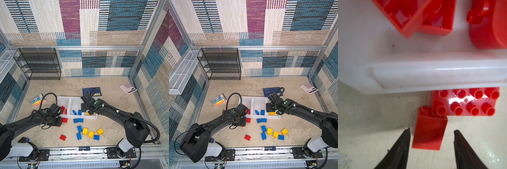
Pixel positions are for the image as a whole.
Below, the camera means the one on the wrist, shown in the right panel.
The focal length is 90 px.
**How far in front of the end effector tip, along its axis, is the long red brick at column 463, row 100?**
Around 0.4 inches to go.

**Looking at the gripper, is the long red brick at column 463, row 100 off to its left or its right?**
Confirmed: right.

